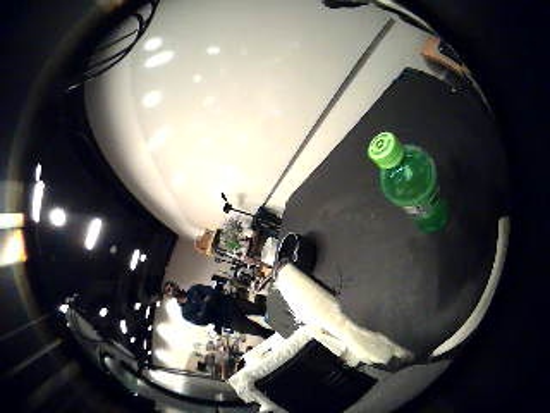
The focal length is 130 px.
Tell me which of the surface at (377, 231) and the surface at (213, 169) sits nearer to the lens. Answer: surface at (377, 231)
depth of the surface at (372, 269)
I need it in inches. Leave out the unit. Answer: 9.6
Distance of the surface at (253, 229) from the lens? I need it in inches. Leave out the unit. Answer: 68.2
I'd like the distance from the camera to the surface at (246, 176). I need it in inches. Leave out the unit. Answer: 40.6
Estimate the real-world distance between the surface at (213, 169) and the surface at (377, 231). I need it in inches. Leave out the unit. Answer: 45.5
Taking depth into account, what's the distance between the surface at (253, 229) and the surface at (372, 269)? I need it in inches. Leave out the unit. Answer: 62.5
